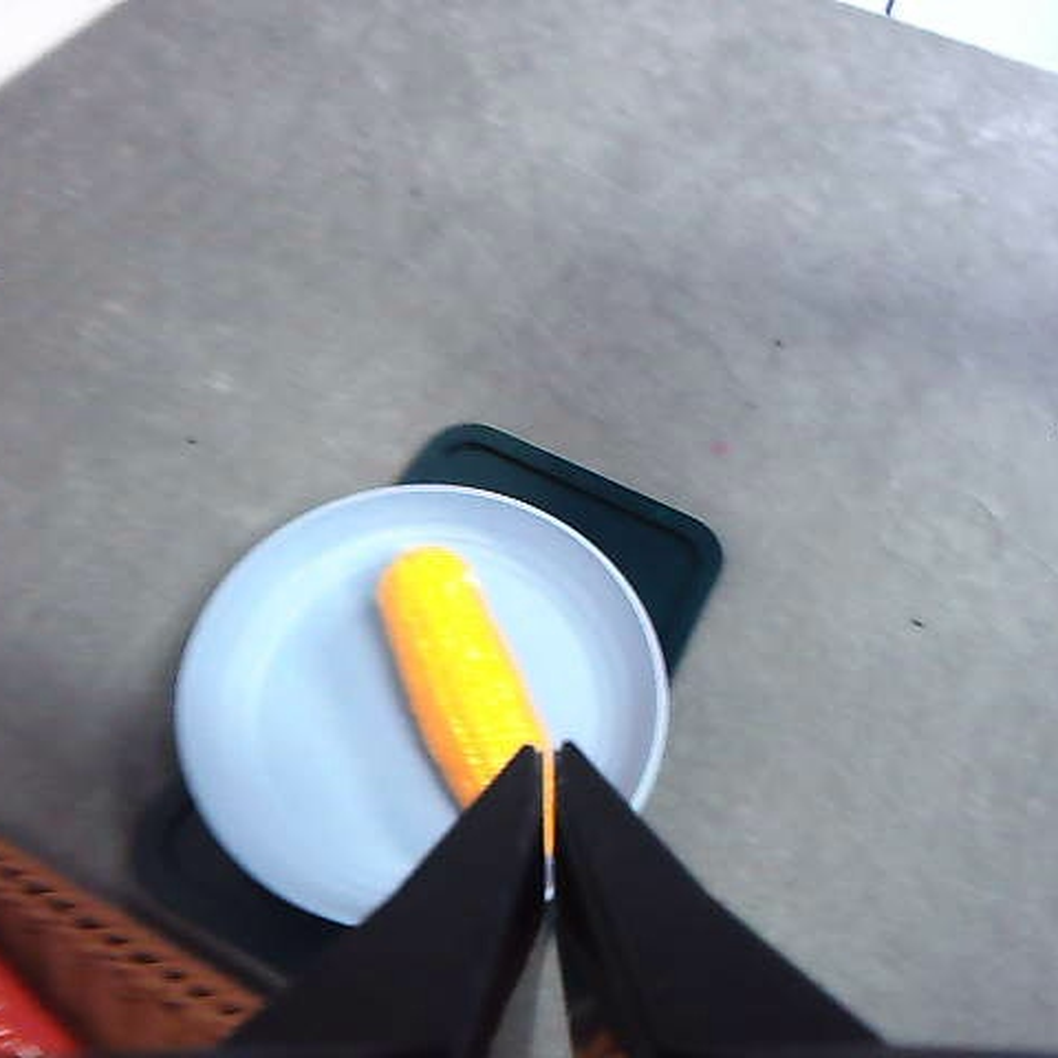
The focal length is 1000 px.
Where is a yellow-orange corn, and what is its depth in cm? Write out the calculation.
Position in the image: (457, 695)
Edge pixels: (417, 727), (520, 682)
Apparent size = sqrt((520 - 417)^2 + (727 - 682)^2) = 112 px
Physical size ≈ 4.8 cm
Distance from the camera = focal length * physical size / apparent size = 1000 * 4.8 / 112 = 42.9 cm
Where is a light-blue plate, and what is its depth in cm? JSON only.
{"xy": [281, 715], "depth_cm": 44.2}
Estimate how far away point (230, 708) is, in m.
0.433
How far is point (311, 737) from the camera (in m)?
0.438
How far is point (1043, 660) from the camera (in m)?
0.486
